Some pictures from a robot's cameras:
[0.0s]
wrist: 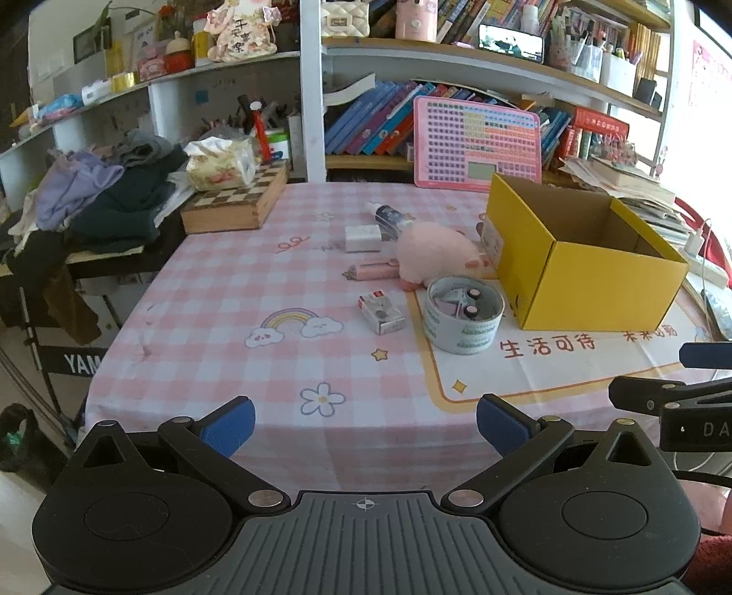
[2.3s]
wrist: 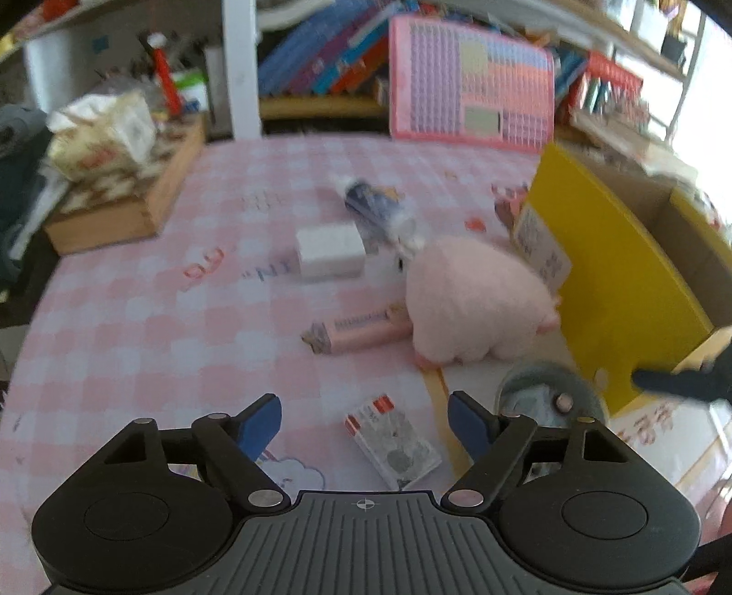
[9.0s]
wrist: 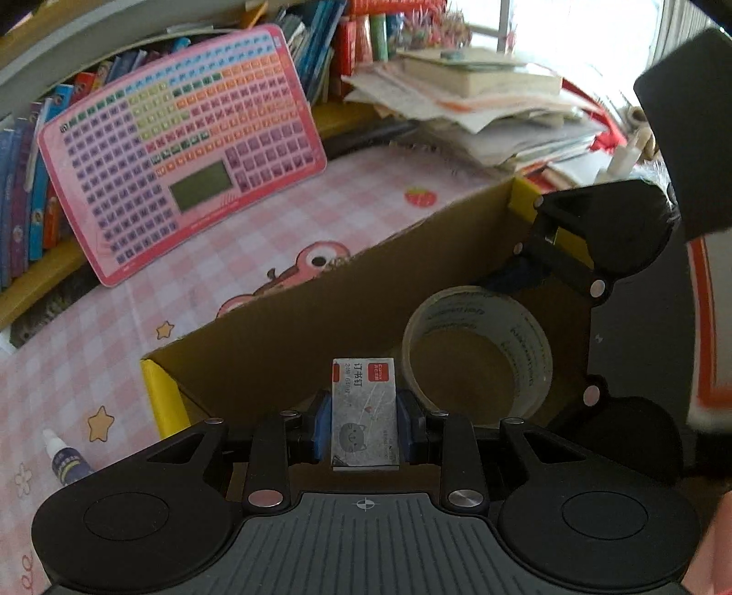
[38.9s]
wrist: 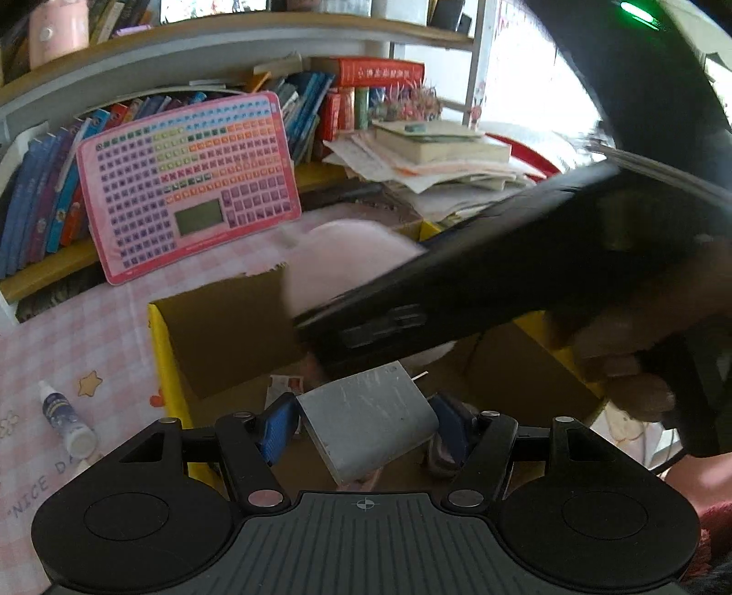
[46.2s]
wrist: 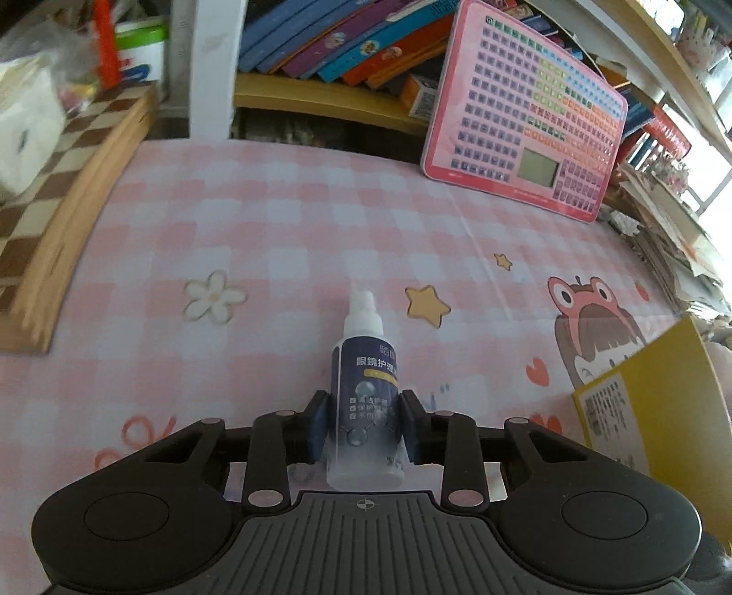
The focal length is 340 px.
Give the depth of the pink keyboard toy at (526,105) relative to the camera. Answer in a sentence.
The depth is 32.1 centimetres.
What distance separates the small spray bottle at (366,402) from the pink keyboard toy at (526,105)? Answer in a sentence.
I'd say 39.6 centimetres.
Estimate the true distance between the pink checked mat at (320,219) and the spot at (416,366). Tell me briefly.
Just about 12.8 centimetres.
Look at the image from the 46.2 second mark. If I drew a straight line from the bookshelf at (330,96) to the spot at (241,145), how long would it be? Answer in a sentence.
It comes to 11.9 centimetres.
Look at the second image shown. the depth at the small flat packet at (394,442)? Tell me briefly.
18.5 centimetres, roughly.
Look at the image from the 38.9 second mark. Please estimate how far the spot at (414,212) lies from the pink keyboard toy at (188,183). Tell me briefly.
About 36.0 centimetres.
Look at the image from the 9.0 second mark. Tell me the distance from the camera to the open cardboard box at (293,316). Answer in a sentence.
It's 16.7 centimetres away.
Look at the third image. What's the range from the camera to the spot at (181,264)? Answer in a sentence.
It's 33.5 centimetres away.
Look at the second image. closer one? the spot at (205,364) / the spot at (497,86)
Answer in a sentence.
Pretty sure it's the spot at (205,364).
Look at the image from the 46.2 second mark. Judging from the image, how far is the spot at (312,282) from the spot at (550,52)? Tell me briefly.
Best guess: 40.0 centimetres.
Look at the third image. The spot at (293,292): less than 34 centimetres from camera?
yes
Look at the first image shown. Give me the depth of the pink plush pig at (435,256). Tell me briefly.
39.6 centimetres.
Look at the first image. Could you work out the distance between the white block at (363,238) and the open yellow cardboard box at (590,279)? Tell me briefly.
Looks like 31.1 centimetres.
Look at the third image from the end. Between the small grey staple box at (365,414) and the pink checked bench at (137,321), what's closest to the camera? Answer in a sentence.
That's the small grey staple box.
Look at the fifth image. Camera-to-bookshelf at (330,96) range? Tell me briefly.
Looks like 30.3 centimetres.
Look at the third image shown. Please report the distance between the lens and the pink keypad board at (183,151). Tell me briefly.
About 31.5 centimetres from the camera.
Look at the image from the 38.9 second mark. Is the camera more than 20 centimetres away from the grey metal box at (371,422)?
no
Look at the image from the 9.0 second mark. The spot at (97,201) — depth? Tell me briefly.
Close to 27.6 centimetres.
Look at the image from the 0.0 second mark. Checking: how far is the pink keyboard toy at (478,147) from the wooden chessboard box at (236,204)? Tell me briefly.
About 54.7 centimetres.
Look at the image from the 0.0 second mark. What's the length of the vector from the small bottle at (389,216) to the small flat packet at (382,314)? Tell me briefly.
Roughly 22.5 centimetres in a straight line.
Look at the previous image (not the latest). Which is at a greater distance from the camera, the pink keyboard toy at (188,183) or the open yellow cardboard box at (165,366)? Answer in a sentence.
I think the pink keyboard toy.
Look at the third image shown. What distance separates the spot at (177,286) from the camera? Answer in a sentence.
It's roughly 31.6 centimetres from the lens.
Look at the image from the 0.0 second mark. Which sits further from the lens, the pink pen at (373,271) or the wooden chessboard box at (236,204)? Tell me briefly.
the wooden chessboard box
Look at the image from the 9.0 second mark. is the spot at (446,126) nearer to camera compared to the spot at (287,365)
no
